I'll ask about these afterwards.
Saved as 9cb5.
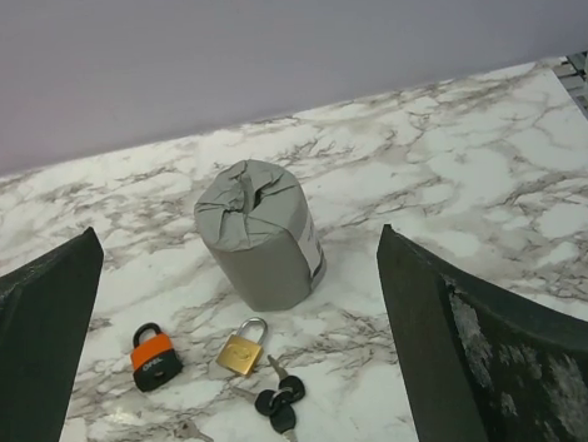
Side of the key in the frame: left.
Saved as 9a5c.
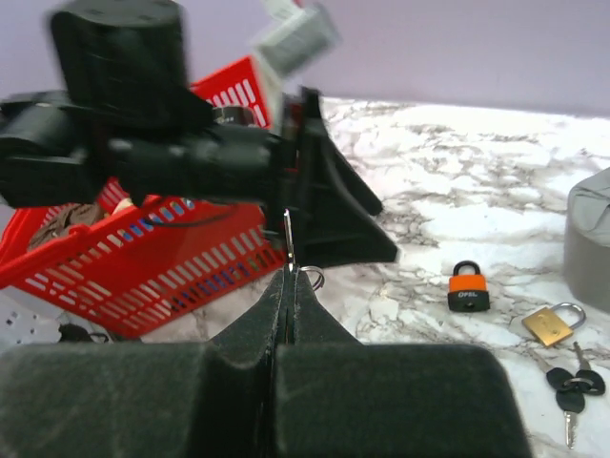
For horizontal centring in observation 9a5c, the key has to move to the left.
